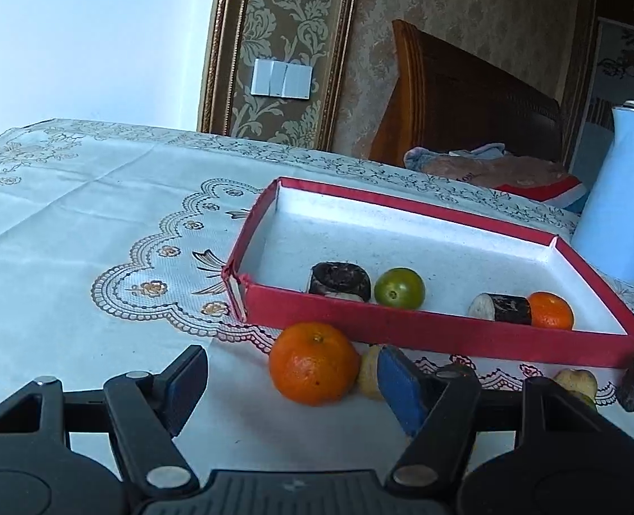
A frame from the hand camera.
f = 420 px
How far from the camera would you say the spot at pixel (570, 165) is?
(A) 221.9 cm (B) 618.4 cm (C) 312.2 cm (D) 439.4 cm
-> C
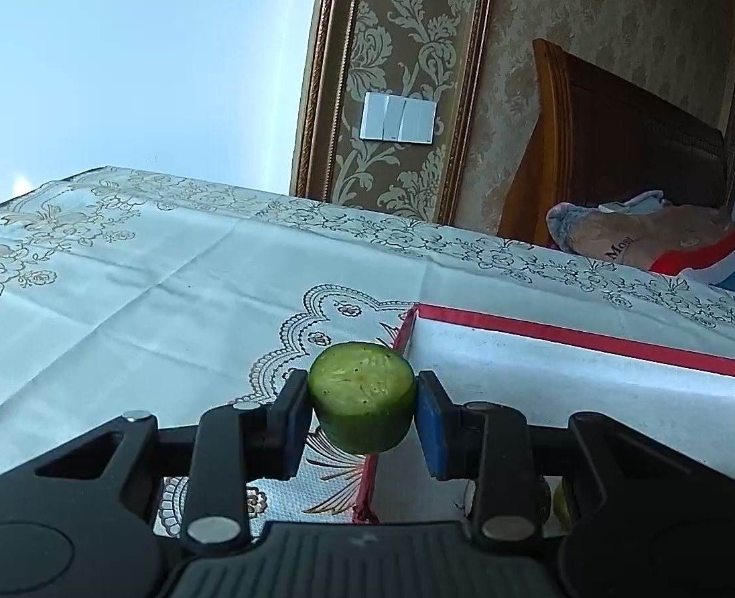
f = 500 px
How far from the camera would you say the spot at pixel (6, 367) is?
(A) 40.1 cm (B) 24.9 cm (C) 64.6 cm (D) 15.4 cm
-> B
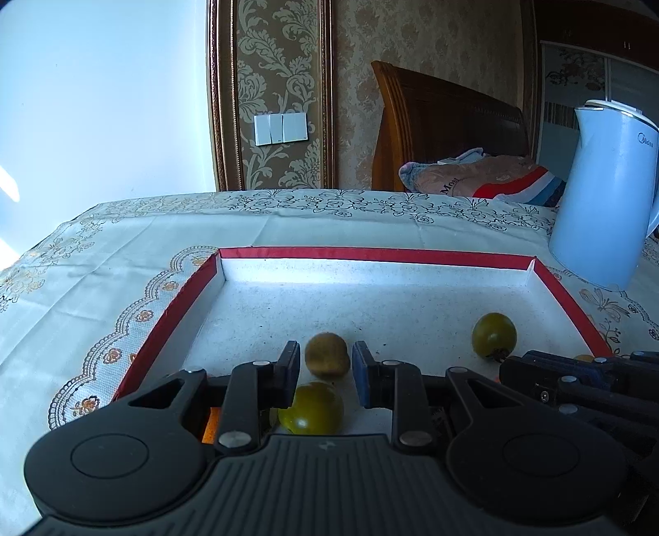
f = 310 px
How far from the camera would you say the red-walled tray near (370, 255) is?
(A) 40.2 cm (B) 27.3 cm (C) 59.4 cm
-> B
